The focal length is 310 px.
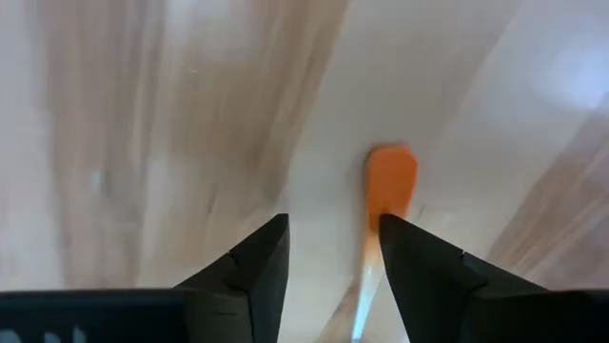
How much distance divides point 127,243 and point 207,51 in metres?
0.082

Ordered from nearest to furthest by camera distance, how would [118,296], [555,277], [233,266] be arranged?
[118,296], [233,266], [555,277]

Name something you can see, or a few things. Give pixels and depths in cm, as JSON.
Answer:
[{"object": "orange spoon", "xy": [390, 181], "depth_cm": 11.0}]

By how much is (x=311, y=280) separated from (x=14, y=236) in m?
0.117

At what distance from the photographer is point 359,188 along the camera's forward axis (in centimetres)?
11.5

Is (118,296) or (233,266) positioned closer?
(118,296)

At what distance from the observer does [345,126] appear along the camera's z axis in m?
0.102

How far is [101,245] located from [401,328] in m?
0.150

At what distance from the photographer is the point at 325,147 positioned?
10.5 cm

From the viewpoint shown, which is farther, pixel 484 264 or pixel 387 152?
pixel 387 152

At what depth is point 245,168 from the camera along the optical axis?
107mm

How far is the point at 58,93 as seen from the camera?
0.089m

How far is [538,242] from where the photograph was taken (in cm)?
13.8

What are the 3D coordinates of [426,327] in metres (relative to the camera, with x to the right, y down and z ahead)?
(0.029, 0.037, 0.074)

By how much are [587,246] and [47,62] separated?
8.68 inches

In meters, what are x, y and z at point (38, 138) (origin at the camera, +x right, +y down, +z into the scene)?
(-0.085, -0.011, 0.096)

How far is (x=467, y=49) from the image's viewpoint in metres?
0.092

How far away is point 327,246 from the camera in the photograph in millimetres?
130
